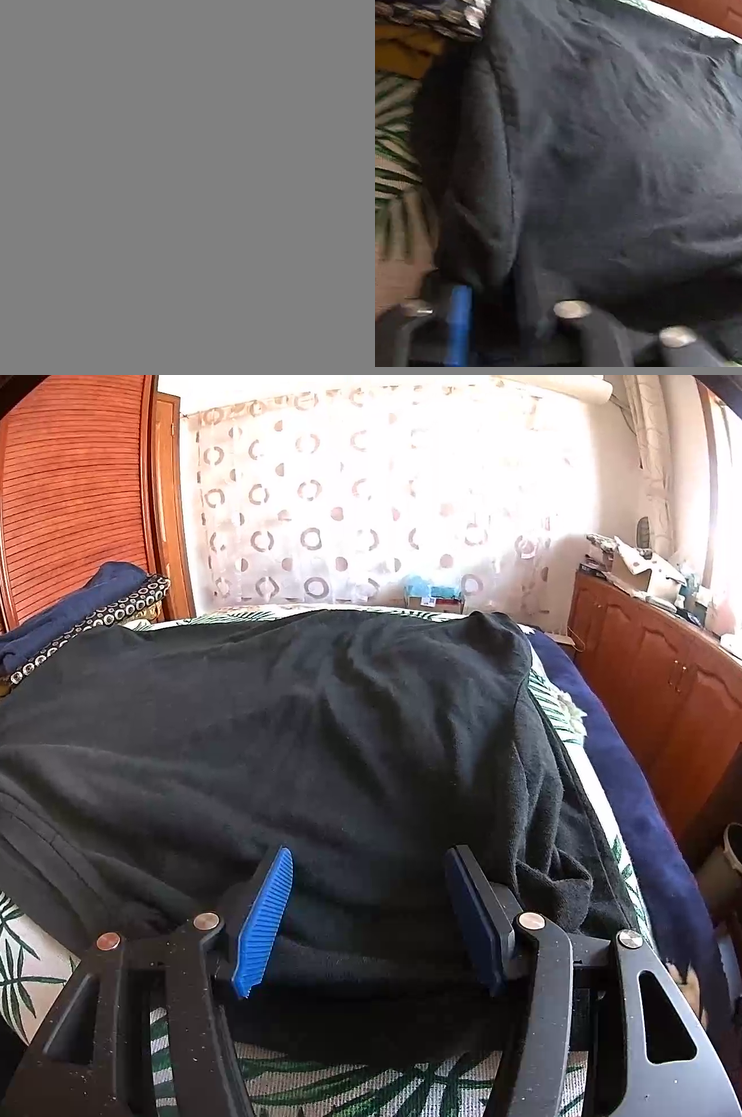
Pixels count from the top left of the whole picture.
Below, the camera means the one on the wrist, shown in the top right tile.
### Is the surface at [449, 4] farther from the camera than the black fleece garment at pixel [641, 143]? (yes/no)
No.

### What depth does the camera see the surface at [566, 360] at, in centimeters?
The depth is 7.0 centimeters.

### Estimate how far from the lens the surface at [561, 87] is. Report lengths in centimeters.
It's 18.5 centimeters away.

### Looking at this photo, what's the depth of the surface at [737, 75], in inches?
13.2 inches.

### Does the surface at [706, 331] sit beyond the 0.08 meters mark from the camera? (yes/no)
Yes.

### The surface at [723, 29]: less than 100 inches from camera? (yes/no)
Yes.

